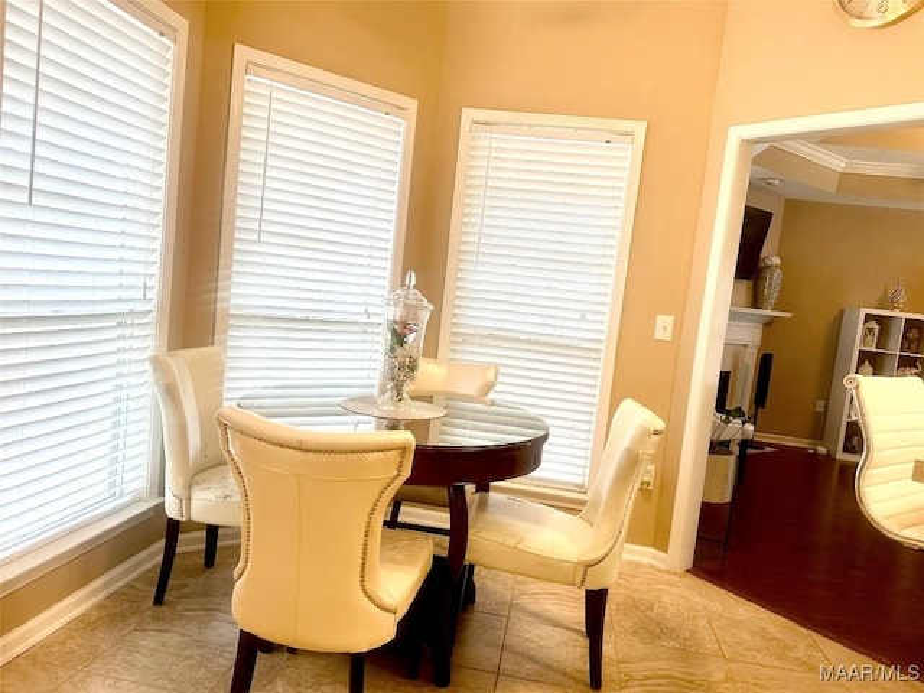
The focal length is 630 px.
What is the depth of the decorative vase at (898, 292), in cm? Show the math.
Endpoints: (898, 279), (898, 310)
True size ≈ 31.3 cm
Apparent size = 310 - 279 = 31 px
Distance = focal length × true size / apparent size = 630 × 31.3 / 31 = 636.1 cm
